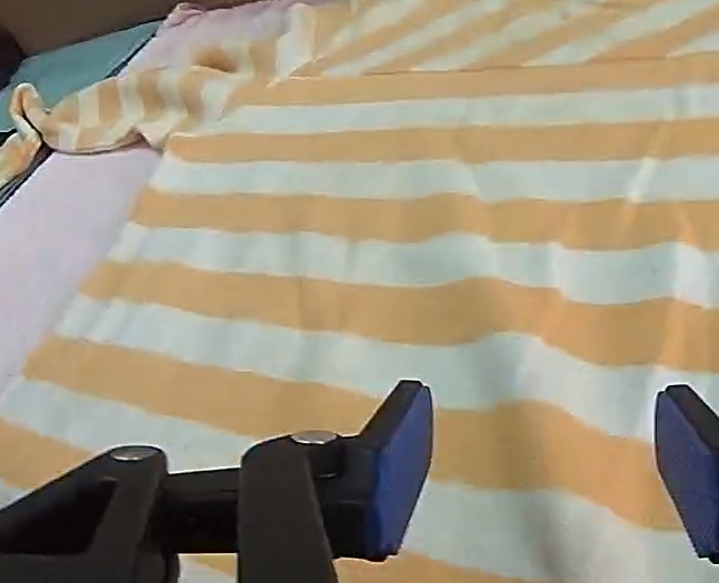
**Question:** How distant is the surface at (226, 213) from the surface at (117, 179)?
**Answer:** Roughly 5.6 inches in a straight line.

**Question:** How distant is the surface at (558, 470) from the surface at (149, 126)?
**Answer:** Roughly 15.1 inches in a straight line.

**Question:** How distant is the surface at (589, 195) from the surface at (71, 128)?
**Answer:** Roughly 16.3 inches in a straight line.

